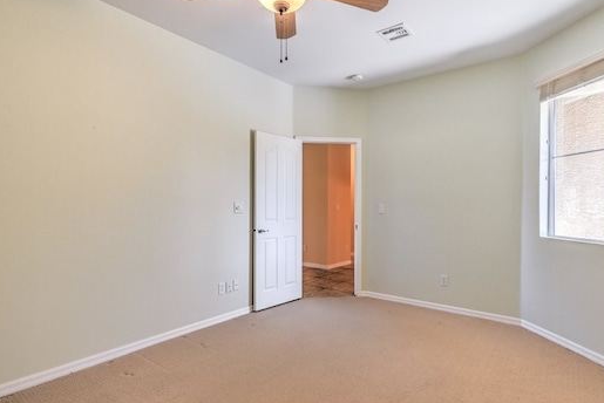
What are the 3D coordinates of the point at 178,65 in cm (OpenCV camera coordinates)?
(-109, -121, 324)

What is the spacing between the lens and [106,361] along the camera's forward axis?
2.68 metres

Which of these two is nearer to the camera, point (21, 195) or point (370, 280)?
point (21, 195)

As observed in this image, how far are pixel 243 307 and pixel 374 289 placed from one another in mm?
1707

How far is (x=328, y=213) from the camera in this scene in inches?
259

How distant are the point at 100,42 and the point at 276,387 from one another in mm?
2748

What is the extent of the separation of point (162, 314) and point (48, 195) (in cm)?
132

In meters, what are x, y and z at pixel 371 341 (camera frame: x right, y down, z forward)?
(0.59, 1.21, 3.15)

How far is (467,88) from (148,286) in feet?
12.2

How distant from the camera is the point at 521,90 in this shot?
3.65 meters

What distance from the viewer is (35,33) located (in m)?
2.36

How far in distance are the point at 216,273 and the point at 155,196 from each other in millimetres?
1008

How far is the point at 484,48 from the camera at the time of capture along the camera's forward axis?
3501mm

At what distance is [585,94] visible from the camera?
3035mm

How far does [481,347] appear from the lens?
3064 mm

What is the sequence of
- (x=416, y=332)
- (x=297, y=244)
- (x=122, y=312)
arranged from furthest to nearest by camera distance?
(x=297, y=244)
(x=416, y=332)
(x=122, y=312)

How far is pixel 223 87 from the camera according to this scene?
12.0ft

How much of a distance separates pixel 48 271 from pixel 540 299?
4011 millimetres

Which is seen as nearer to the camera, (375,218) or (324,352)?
(324,352)

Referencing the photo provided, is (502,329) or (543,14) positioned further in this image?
(502,329)

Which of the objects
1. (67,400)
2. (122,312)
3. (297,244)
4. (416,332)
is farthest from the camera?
(297,244)

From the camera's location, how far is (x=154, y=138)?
3050 millimetres

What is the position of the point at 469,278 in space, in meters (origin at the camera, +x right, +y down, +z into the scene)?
(1.79, 0.82, 3.95)
